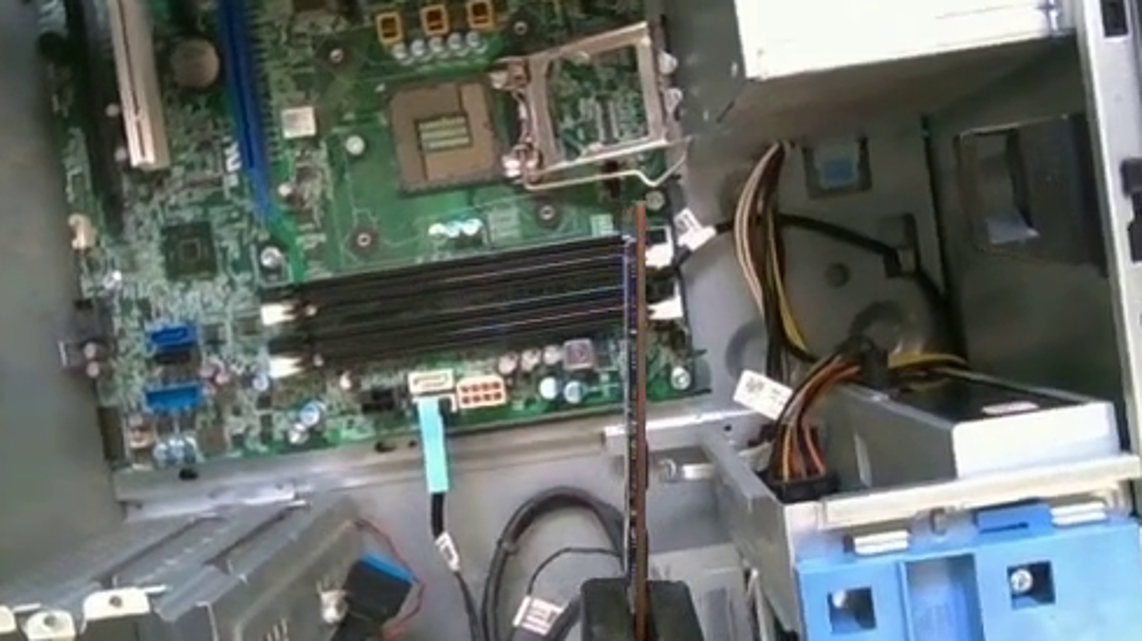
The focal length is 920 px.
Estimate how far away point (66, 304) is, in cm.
37.0
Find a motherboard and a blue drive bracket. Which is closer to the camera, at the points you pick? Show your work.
Motherboard: pixel (367, 110), depth ≈ 37.2 cm
Blue drive bracket: pixel (998, 607), depth ≈ 21.8 cm
Comparison: 21.8 < 37.2
Answer: blue drive bracket
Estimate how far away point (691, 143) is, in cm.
34.2
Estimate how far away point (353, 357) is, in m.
0.370
